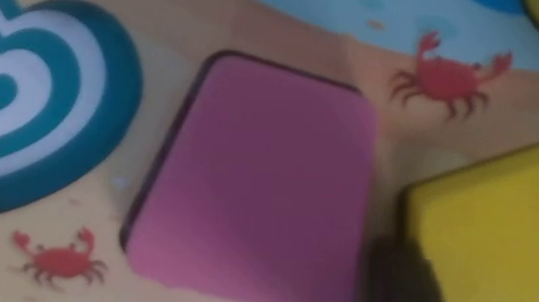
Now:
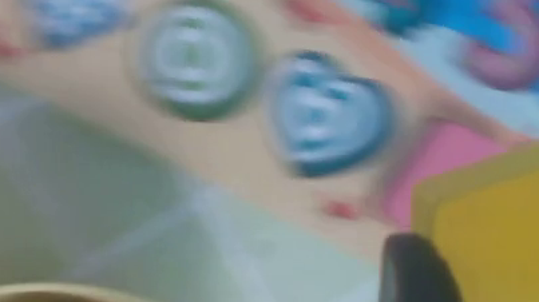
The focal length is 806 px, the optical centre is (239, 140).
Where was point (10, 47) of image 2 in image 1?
out of view
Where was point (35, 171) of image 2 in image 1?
out of view
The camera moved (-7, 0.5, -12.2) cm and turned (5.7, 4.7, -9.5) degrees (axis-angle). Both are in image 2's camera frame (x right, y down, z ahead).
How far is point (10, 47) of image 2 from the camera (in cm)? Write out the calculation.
Same point in image 1: out of view, so can't triangulate
Depth by eye ≈ 23.3 cm
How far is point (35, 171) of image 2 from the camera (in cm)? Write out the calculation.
Same point in image 1: out of view, so can't triangulate
Depth by eye ≈ 23.7 cm
